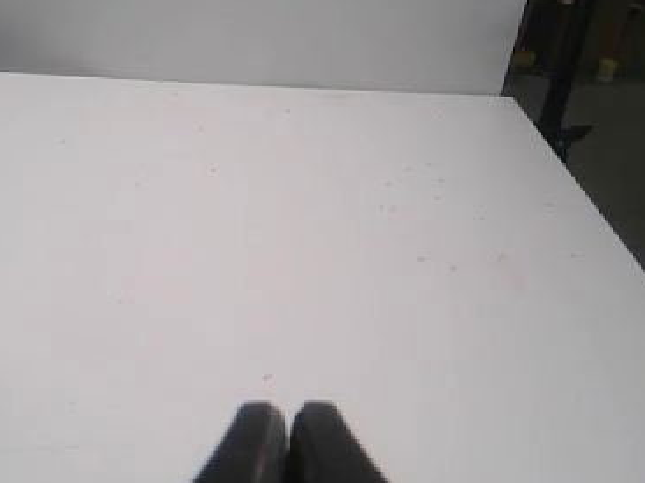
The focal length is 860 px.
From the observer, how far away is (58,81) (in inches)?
25.90

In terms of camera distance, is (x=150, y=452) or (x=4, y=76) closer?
(x=150, y=452)

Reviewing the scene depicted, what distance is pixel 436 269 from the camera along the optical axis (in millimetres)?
496

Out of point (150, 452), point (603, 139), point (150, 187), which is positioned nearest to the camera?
point (150, 452)

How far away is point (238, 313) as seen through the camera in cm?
43.6

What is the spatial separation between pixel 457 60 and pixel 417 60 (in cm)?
3.4

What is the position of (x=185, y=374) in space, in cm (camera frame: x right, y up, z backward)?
(-6.3, -6.1, -39.3)

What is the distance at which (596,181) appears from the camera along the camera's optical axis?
8.520 feet

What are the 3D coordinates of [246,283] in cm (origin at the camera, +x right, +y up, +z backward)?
(-4.0, -2.3, -45.9)

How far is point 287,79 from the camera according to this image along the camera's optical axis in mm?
710

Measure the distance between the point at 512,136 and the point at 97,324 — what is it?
1.234 feet

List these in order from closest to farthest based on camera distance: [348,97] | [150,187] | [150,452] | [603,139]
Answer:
1. [150,452]
2. [150,187]
3. [348,97]
4. [603,139]

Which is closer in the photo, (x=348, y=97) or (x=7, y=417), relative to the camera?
(x=7, y=417)

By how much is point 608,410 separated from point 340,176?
0.788 feet

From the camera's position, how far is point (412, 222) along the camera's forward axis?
537mm

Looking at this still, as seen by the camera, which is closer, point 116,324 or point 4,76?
point 116,324

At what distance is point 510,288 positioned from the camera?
1.600ft

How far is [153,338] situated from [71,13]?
0.367 meters

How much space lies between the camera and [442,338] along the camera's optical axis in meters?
0.440

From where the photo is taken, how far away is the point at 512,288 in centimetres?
48.8

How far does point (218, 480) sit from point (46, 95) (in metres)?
0.586

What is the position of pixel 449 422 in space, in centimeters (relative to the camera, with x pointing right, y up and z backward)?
(5.6, -8.1, -38.8)

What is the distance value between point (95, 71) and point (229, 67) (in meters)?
0.108
